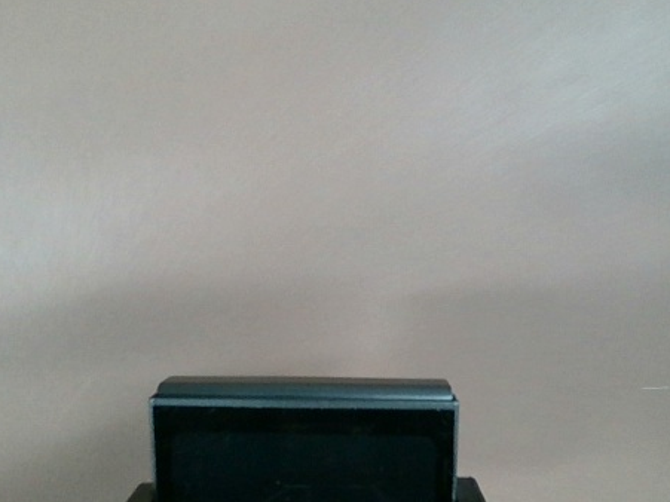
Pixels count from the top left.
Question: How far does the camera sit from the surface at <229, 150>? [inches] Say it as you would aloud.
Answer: eleven inches

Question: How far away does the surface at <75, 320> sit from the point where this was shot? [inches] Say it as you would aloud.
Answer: eleven inches

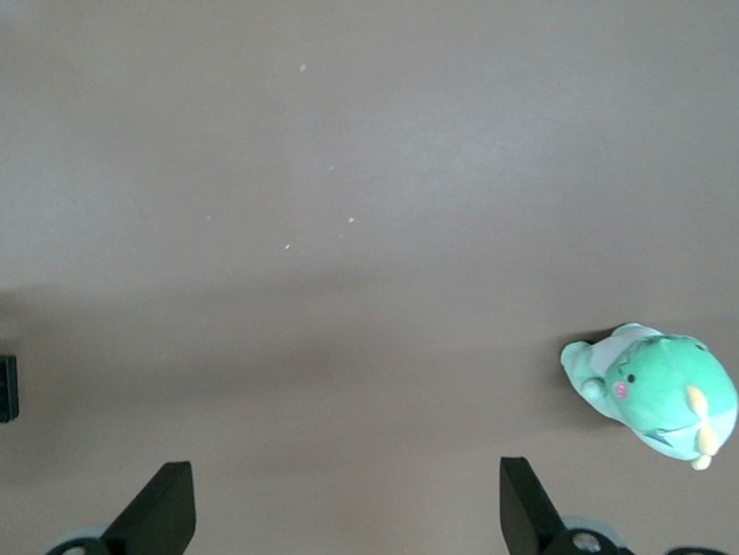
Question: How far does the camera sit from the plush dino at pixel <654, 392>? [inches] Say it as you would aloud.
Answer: eighteen inches

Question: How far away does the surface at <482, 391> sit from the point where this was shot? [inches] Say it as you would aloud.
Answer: twenty-five inches

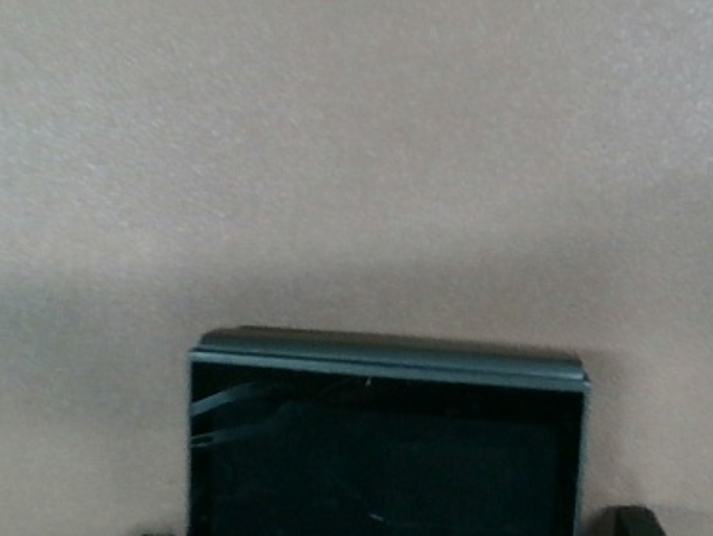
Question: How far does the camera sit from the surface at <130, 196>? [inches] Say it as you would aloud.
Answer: six inches

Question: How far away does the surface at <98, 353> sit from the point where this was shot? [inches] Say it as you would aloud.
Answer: six inches

